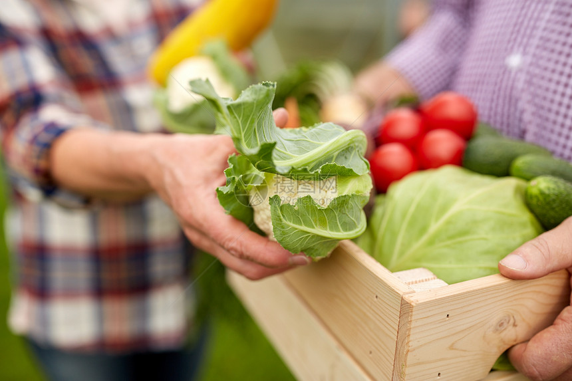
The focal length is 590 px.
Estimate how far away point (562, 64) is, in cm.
65.6
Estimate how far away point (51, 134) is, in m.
0.818
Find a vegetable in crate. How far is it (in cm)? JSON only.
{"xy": [449, 223], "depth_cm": 59.6}
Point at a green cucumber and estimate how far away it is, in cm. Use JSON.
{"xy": [497, 154], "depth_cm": 66.5}
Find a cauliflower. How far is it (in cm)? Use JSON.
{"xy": [288, 196], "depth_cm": 52.5}
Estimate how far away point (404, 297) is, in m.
0.500
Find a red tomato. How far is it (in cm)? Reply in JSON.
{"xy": [450, 114], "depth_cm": 73.6}
